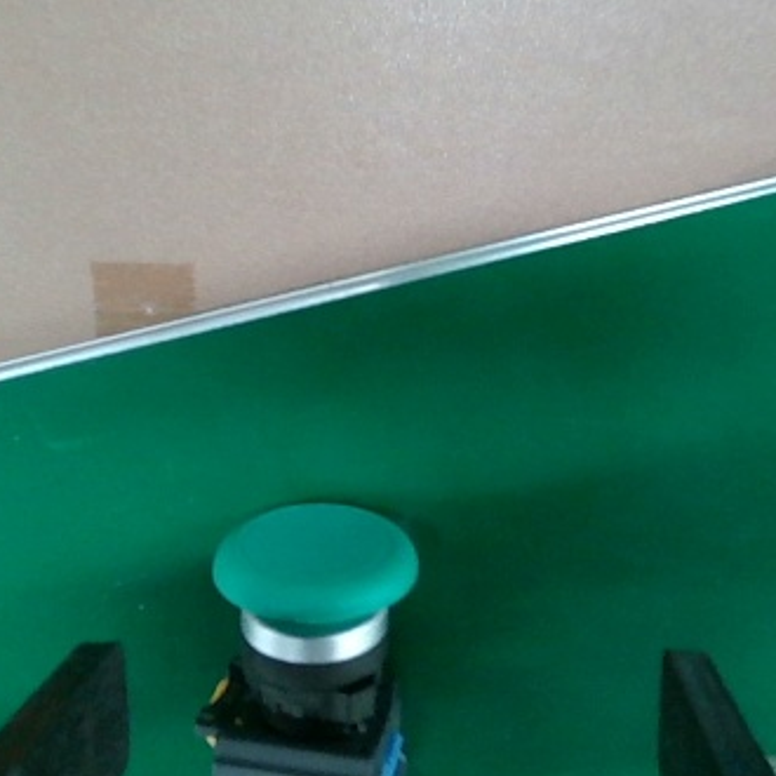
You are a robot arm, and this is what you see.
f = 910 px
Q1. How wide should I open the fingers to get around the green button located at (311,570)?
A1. 39 mm

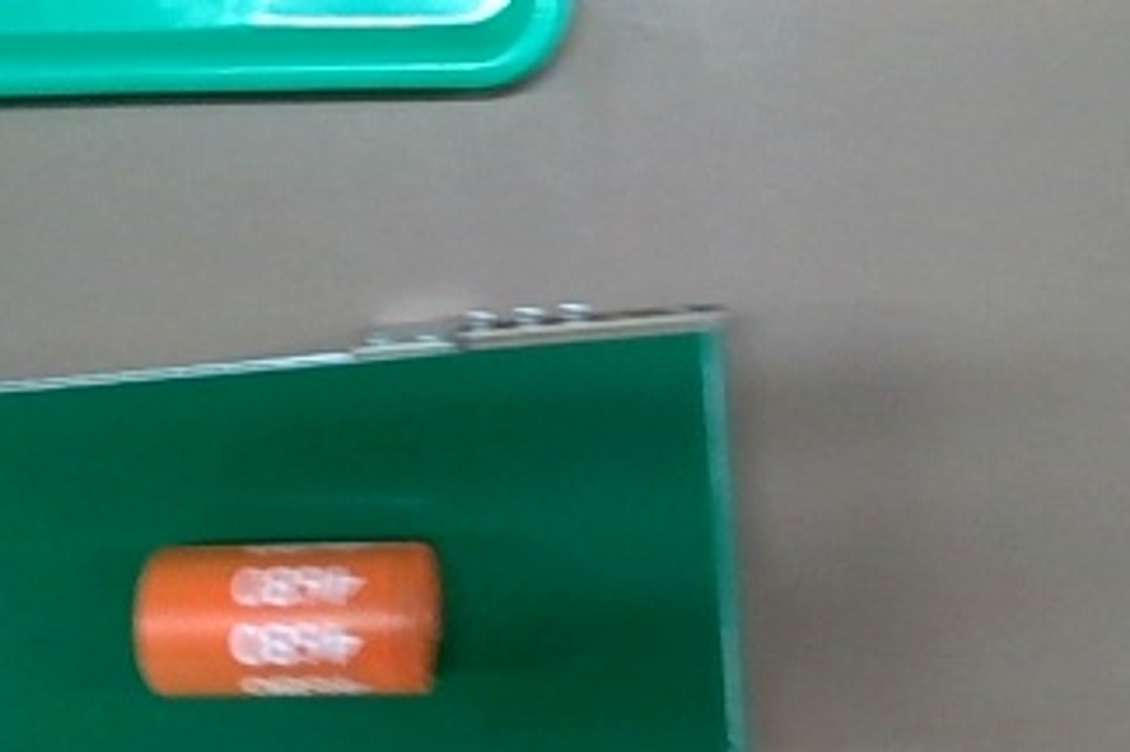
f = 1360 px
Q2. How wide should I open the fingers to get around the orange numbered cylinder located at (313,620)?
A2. 43 mm

